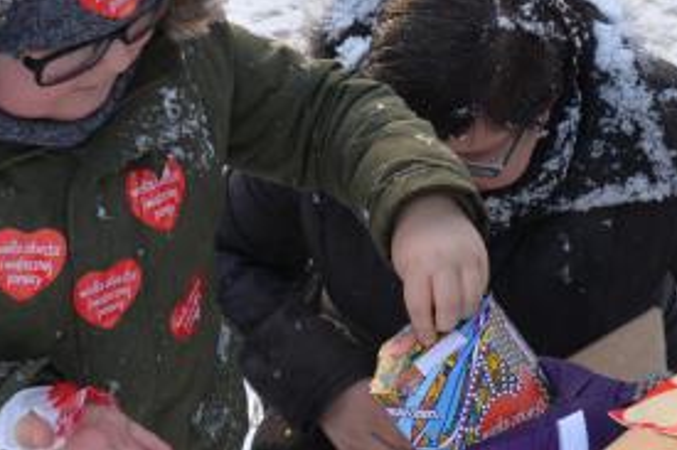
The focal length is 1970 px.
Can you measure the black eyeglasses located at (94, 47) to the surface at (75, 340)?
Options: 0.40 m | 0.24 m | 0.67 m
Answer:
0.24 m
Give me the direct distance from the surface at (569, 161) to the surface at (279, 360).
Options: 0.56 m | 0.90 m | 0.22 m | 0.35 m
Answer:
0.35 m
What distance separates the black eyeglasses located at (94, 47) from the camera?
Options: 0.35 m | 0.90 m | 1.43 m | 0.56 m
Answer:
1.43 m
From this vantage point, how far off is the surface at (569, 161)?
Options: 0.93 m | 1.88 m | 1.32 m
Answer:
1.88 m
What's the camera's distance to the surface at (75, 340)?
Options: 0.35 m | 1.51 m | 0.73 m | 0.17 m
Answer:
1.51 m
What's the camera depth reading for the surface at (279, 360)?
Options: 0.46 m | 0.94 m | 1.94 m
Answer:
1.94 m
